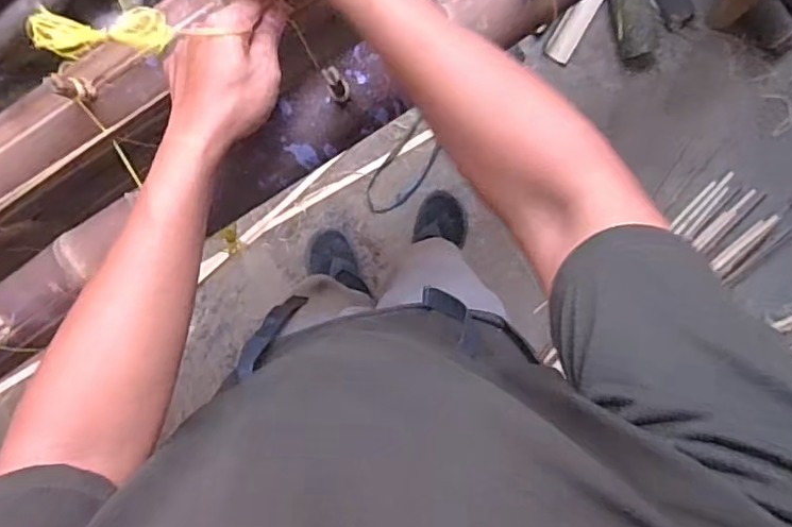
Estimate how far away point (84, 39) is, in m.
0.466
